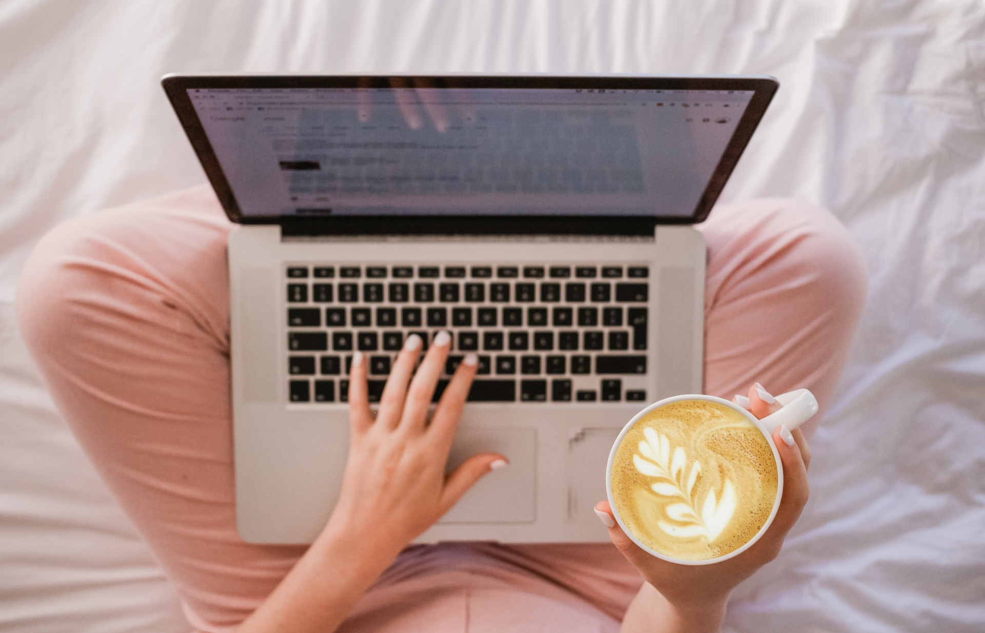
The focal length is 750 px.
* **the laptop at <462, 262> camera distance (inches):** 21.8
* **distance camera to the laptop keyboard (inches):** 21.9
* **depth reading for the white mug at <785, 416> (inches):** 15.9
* **nearer of the laptop screen and point <961, 403>:** laptop screen
* **point <40, 62> range from camera (inches):** 25.5
* **distance camera to point <239, 105> (inches):** 18.3
